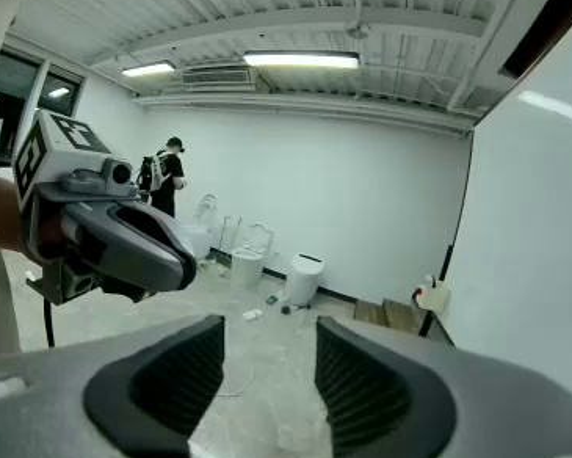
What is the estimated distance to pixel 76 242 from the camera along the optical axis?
0.129 meters

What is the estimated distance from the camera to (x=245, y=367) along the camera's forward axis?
1.528m

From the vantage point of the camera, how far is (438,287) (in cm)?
87.3

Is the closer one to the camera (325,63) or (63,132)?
(63,132)

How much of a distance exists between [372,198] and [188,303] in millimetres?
2493

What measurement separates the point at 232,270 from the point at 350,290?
1.590 metres

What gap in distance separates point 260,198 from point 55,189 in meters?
3.373

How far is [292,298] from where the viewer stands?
2.694 metres

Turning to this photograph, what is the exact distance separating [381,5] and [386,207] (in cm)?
226.1

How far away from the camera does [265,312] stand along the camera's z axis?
7.770 feet

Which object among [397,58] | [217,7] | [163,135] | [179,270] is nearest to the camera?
[179,270]

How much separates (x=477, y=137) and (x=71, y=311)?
2.699 m

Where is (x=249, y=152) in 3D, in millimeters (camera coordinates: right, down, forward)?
(-555, -1175, 3487)

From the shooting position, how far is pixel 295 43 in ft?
6.841

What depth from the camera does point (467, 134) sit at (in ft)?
8.109

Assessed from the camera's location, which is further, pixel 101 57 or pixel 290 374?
pixel 101 57

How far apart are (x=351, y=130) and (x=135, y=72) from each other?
10.922ft

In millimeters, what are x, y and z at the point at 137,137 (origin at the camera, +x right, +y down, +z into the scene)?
(-3158, -1897, 4197)

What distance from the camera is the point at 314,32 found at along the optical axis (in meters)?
1.852

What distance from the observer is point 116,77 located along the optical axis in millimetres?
3191

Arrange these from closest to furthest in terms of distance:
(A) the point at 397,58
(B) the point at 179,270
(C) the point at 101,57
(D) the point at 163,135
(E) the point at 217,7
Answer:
(B) the point at 179,270
(E) the point at 217,7
(A) the point at 397,58
(C) the point at 101,57
(D) the point at 163,135

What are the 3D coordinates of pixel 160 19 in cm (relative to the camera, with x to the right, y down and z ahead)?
(-141.5, -236.4, 185.2)

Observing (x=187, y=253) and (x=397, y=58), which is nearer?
(x=187, y=253)
